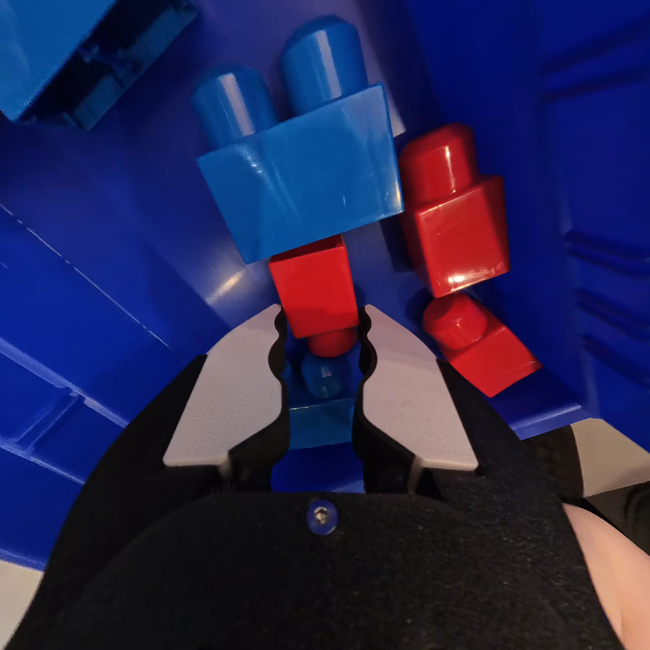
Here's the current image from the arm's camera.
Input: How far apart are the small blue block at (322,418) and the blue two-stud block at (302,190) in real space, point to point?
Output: About 11.8 cm
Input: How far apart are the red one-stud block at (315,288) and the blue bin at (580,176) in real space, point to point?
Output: About 8.6 cm
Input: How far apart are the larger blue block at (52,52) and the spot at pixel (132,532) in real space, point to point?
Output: About 12.2 cm
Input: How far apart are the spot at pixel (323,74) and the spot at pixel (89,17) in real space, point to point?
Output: About 6.3 cm
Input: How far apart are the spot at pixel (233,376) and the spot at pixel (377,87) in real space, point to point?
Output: About 9.7 cm
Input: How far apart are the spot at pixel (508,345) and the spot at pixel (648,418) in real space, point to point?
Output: About 5.0 cm
